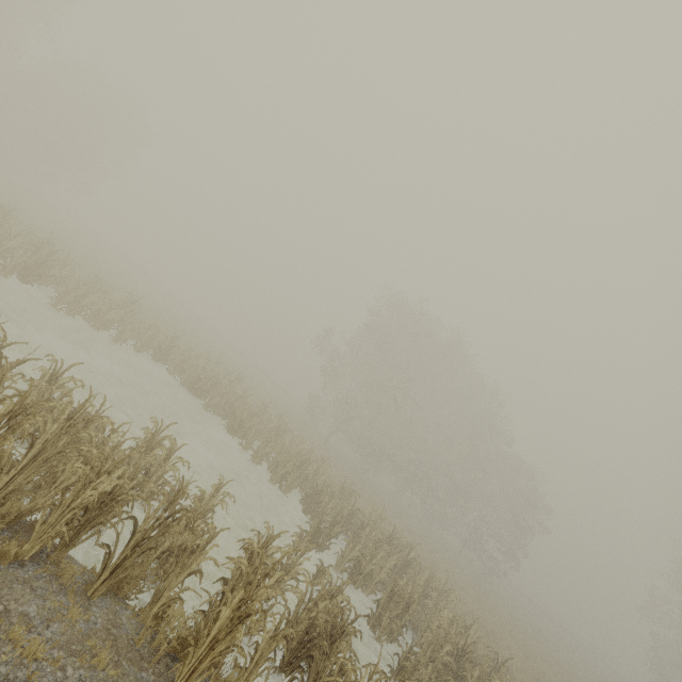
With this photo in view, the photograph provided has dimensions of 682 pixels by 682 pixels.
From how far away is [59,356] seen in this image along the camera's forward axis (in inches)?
474

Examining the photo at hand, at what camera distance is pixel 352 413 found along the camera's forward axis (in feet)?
99.3

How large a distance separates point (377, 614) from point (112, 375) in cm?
1297

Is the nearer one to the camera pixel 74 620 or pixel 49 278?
pixel 74 620

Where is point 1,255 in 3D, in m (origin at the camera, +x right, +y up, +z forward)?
(-13.62, 3.44, 13.68)

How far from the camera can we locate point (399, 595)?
10.1 metres

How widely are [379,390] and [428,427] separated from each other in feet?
33.0

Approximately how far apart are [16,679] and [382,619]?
380 inches

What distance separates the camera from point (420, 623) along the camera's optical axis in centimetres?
1138

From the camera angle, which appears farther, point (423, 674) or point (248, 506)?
point (248, 506)

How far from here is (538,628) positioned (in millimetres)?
28734

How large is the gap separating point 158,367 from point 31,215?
18.3m

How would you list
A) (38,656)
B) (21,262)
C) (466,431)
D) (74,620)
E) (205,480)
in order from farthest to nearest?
(466,431)
(21,262)
(205,480)
(74,620)
(38,656)

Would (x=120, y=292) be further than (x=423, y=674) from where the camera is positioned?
Yes

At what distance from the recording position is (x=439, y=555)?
26.6 meters

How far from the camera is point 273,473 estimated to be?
15.6 m

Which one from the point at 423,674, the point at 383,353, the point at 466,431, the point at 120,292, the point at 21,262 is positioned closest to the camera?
the point at 423,674

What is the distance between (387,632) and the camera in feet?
31.8
